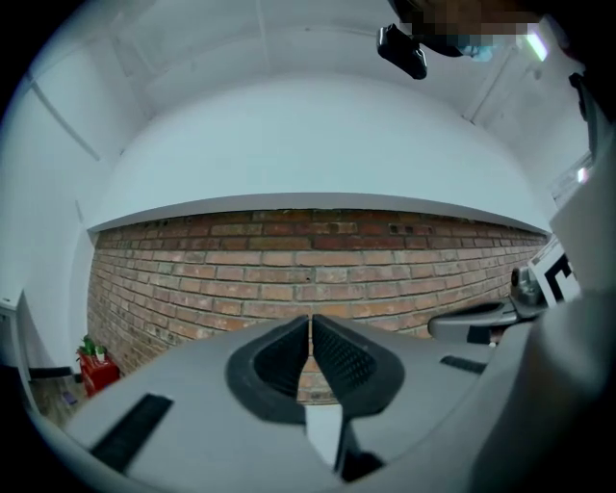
Estimate the distance between the camera and the point at x=197, y=256. Use a full sentence.
Answer:
The camera sees the point at x=197, y=256 at a depth of 500 mm.
From where this photo was taken, how far away is the point at x=360, y=310? Use a full sentence.
Answer:
The point at x=360, y=310 appears at a camera distance of 429 mm.
Which sits closer to the camera, the point at x=239, y=256 or the point at x=369, y=310, in this frame? Use a full sentence.
Answer:
The point at x=239, y=256 and the point at x=369, y=310 differ in depth, and the closer of them is the point at x=369, y=310.
